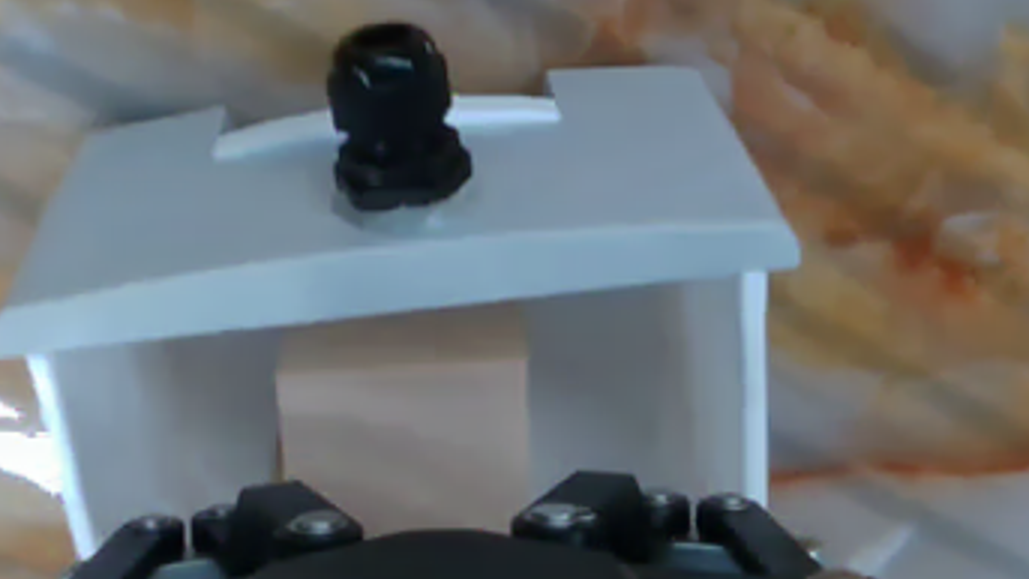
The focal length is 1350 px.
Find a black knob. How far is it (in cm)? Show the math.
Location: (406, 166)
Edges: (384, 26), (407, 205)
Size in the image = √((407 − 384)² + (205 − 26)²) = 180 px
Real size ≈ 3.8 cm
Distance = focal length × real size ÷ size in the image = 1350 × 3.8 ÷ 180 = 28.5 cm
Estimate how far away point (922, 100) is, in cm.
36.9
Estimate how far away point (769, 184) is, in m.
0.38
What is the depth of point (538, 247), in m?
0.28
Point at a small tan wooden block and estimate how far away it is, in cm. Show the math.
Location: (397, 385)
Edges: (281, 424), (527, 417)
Size in the image = √((527 − 281)² + (424 − 417)²) = 246 px
Real size ≈ 5.8 cm
Distance = focal length × real size ÷ size in the image = 1350 × 5.8 ÷ 246 = 31.8 cm
